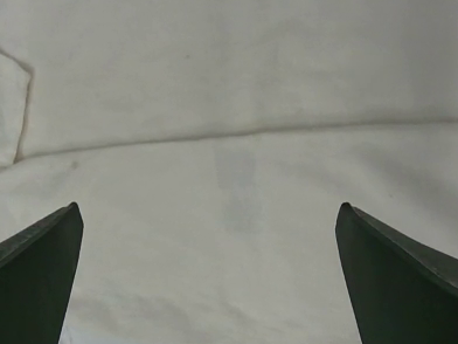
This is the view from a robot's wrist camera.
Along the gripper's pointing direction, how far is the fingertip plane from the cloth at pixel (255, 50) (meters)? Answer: 0.155
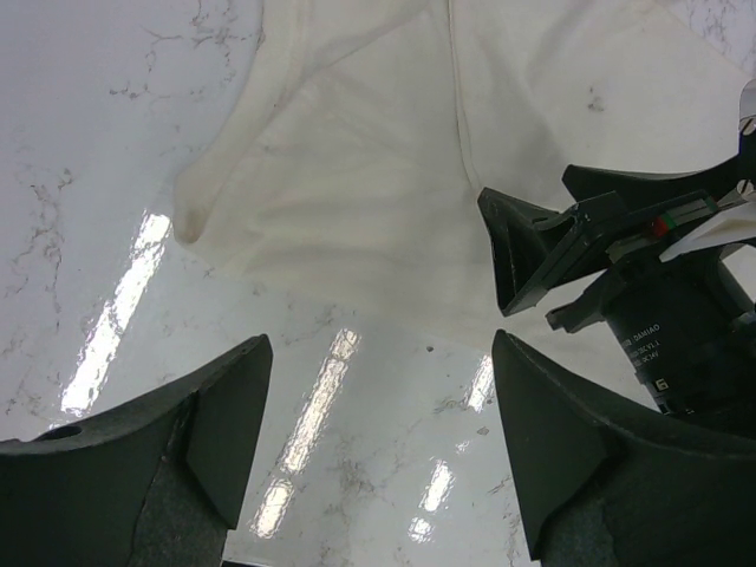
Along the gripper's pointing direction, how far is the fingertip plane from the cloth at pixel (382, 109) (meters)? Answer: 0.208
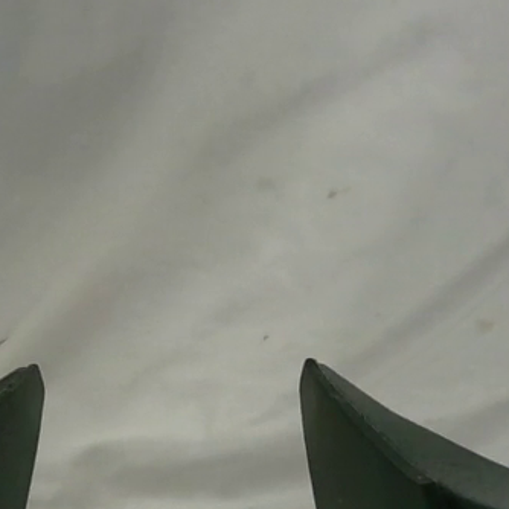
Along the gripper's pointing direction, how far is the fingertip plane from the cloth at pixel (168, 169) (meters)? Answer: 0.116
